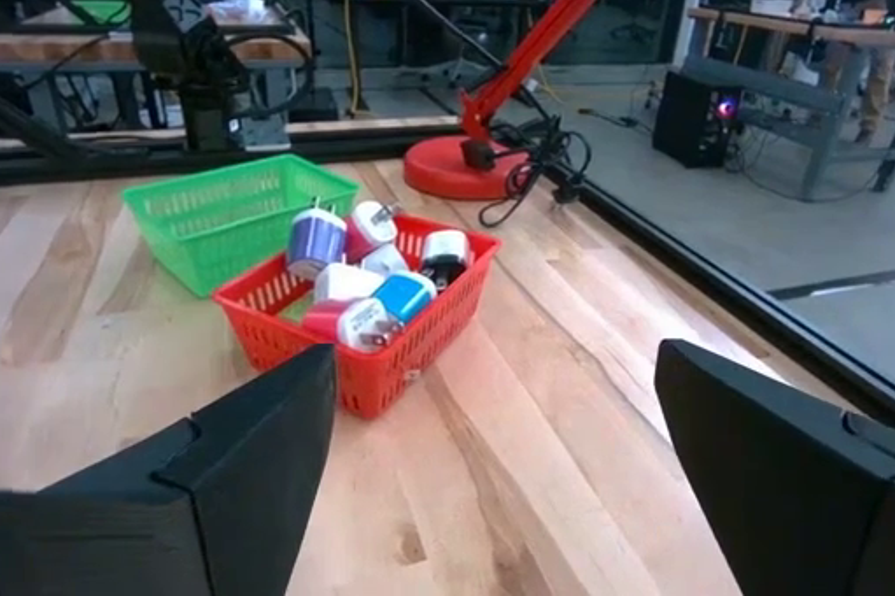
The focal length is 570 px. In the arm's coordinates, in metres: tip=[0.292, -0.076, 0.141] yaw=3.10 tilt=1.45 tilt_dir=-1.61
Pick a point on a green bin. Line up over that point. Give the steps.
Green bin: at (221, 207)
Going straight down, the gripper lands: below the image
Offset right in the image: about -0.217 m
Offset up in the image: about 0.373 m
Image right, in the arm's axes = (cos(yaw), sin(yaw)) = (cos(3.10), sin(3.10)) = (-0.999, 0.042)
Image up, in the arm's axes = (-sin(yaw), cos(yaw)) = (-0.042, -0.999)
Move = offset right * image right + offset up * image up = -0.217 * (-0.999, 0.042) + 0.373 * (-0.042, -0.999) = (0.201, -0.382) m
New position = tip + move = (0.292, -0.076) + (0.201, -0.382) = (0.493, -0.458) m
Distance to move = sqrt(0.201^2 + (-0.382)^2) = 0.432 m
Lined up before moving (within 0.02 m)? 0.432 >= 0.02, so no
